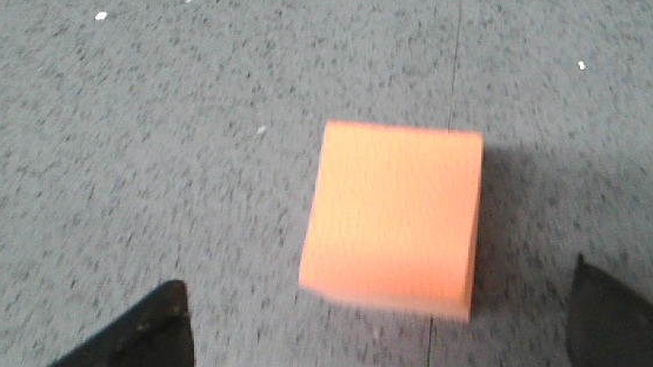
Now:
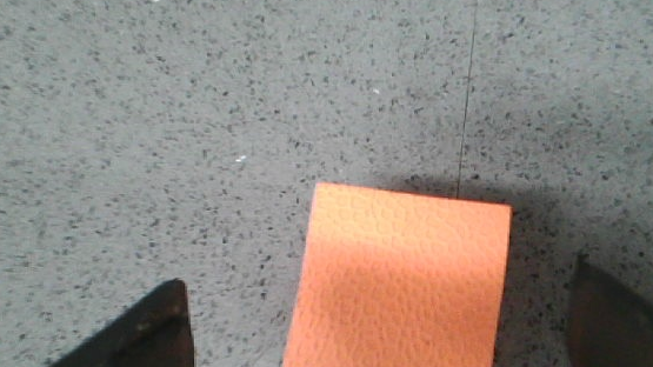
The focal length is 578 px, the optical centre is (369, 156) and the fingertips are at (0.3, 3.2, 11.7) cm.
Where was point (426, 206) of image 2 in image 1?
[415, 138]
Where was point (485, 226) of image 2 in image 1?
[462, 151]
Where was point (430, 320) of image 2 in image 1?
[418, 224]
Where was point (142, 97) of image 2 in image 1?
[177, 80]
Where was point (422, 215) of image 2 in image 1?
[412, 145]
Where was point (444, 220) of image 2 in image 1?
[429, 148]
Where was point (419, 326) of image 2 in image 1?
[409, 230]
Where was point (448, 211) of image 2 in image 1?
[433, 141]
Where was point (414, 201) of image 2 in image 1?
[405, 135]
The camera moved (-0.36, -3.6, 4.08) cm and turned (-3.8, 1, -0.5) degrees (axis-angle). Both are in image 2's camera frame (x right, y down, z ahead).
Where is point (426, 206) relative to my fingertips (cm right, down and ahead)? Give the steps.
In image 1: (415, 138)
Lens distortion: small
Corrected for the turn = (415, 138) rotated by (3.8, -1, 0.5) degrees = (405, 100)
Parallax in y = 100 - 206 = -106 px
Pixels from centre = 100 - 156 = -56 px
Depth = (focal length * move down - pixels from centre * move ahead) / parallax = (578 * (-3.6) - (-56) * 4.08) / (-106) = (-2080.8 - (-228.48)) / (-106) = -1852.32 / (-106) = 17.5 cm
Right of the camera = (x - centre x) * depth / focal length = (426 - 369) * 17.5 / 578 = 1.7 cm
Down from the camera = (y - centre y) * depth / focal length = (206 - 156) * 17.5 / 578 = 1.5 cm
From the fingertips = (right, down, depth) - fingertips = (1.7, 1.5, 17.5) - (0.3, 3.2, 11.7) = (1.4, -1.7, 5.8) cm
Is that point where the fingertips would close? no
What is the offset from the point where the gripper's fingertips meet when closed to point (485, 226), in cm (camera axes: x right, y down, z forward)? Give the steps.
In image 1: (462, 151)
Lens distortion: small
Corrected for the turn = (462, 151) rotated by (3.8, -1, 0.5) degrees = (452, 113)
Parallax in y = 113 - 226 = -113 px
Pixels from centre = 113 - 156 = -43 px
Depth = (focal length * move down - pixels from centre * move ahead) / parallax = (578 * (-3.6) - (-43) * 4.08) / (-113) = (-2080.8 - (-175.44)) / (-113) = -1905.36 / (-113) = 16.9 cm
Right of the camera = (x - centre x) * depth / focal length = (485 - 369) * 16.9 / 578 = 3.4 cm
Down from the camera = (y - centre y) * depth / focal length = (226 - 156) * 16.9 / 578 = 2.0 cm
From the fingertips = (right, down, depth) - fingertips = (3.4, 2.0, 16.9) - (0.3, 3.2, 11.7) = (3.1, -1.2, 5.2) cm
Is that point where the fingertips would close? no
